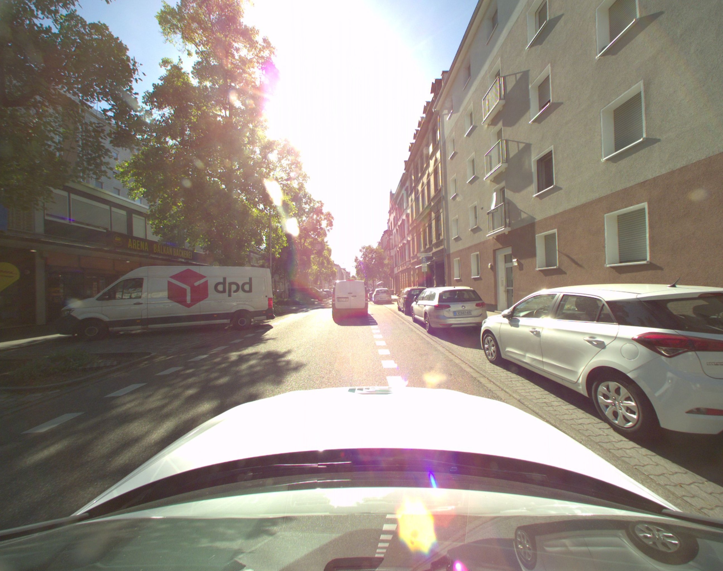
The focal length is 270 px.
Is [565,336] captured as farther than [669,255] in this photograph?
No

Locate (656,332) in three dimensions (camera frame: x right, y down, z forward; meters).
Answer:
(2.66, 0.44, 2.48)

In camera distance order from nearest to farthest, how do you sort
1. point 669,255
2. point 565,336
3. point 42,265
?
point 565,336 < point 669,255 < point 42,265

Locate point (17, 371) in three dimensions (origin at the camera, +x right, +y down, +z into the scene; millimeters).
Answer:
(-7069, 1755, 5478)

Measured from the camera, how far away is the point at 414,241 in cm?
3194

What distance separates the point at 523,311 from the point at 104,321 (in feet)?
40.7

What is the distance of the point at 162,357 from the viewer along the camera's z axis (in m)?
6.61

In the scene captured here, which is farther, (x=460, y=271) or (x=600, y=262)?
(x=460, y=271)

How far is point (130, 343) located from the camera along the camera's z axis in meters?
8.31

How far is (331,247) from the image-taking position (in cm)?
4571

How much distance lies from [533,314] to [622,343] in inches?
59.1

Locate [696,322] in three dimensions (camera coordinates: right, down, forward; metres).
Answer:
(3.14, 0.36, 2.57)

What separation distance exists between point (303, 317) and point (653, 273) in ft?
42.1

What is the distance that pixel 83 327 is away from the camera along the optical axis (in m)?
8.76

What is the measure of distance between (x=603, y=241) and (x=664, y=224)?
1.54 m

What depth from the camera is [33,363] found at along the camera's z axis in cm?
580

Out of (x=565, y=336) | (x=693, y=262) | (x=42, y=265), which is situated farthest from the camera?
(x=42, y=265)

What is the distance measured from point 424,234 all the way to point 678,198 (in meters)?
22.7

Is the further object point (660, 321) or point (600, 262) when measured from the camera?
point (600, 262)

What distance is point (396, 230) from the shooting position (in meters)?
45.9

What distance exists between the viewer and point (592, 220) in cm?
779

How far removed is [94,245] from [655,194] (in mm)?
23028

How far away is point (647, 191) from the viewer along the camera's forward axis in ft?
20.7
